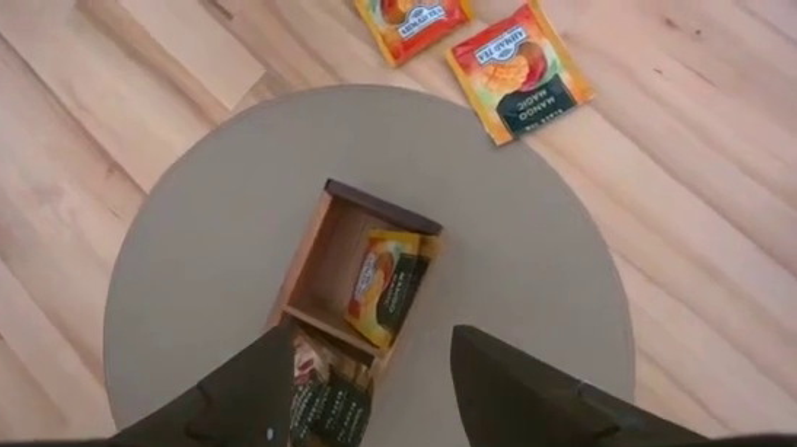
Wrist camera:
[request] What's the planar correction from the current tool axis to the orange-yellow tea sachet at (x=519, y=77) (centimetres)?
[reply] right by 11.0; up by 6.3
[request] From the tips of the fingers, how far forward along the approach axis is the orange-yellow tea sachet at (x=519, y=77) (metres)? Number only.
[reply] 0.231
